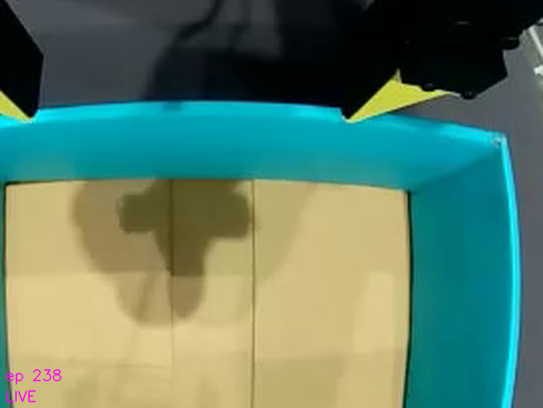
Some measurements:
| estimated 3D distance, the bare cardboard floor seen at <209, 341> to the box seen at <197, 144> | 16.1 cm |
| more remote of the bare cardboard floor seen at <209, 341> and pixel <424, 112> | pixel <424, 112> |
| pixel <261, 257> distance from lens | 34.1 cm |
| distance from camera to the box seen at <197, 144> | 25.8 cm |
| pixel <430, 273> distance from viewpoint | 33.4 cm |
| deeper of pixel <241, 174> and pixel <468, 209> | pixel <241, 174> |
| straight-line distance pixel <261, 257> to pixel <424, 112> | 22.3 cm |
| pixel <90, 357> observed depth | 30.1 cm |
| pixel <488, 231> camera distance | 26.2 cm |
